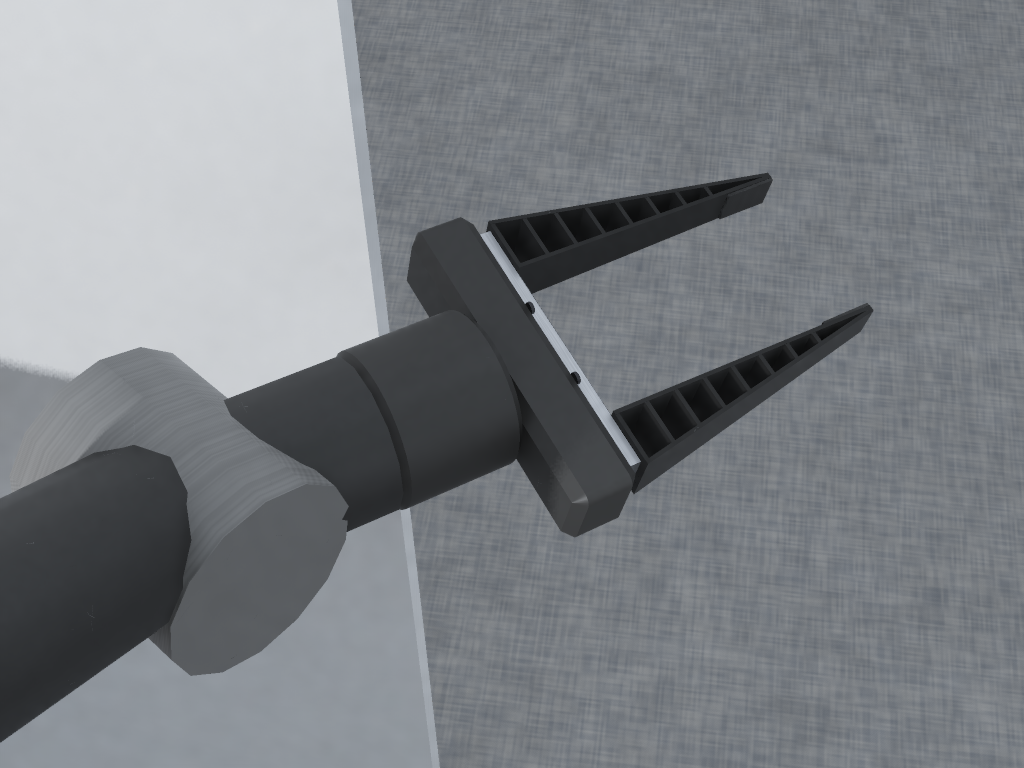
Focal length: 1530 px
### Would you say point (376, 379) or point (625, 348) is farther from the camera?
point (625, 348)

### Point (440, 350) and point (348, 118): which of them is farther from the lens?
point (348, 118)

### how far away is point (440, 350) from point (625, 348)
Answer in centimeters. No need to be exact.
125 centimeters

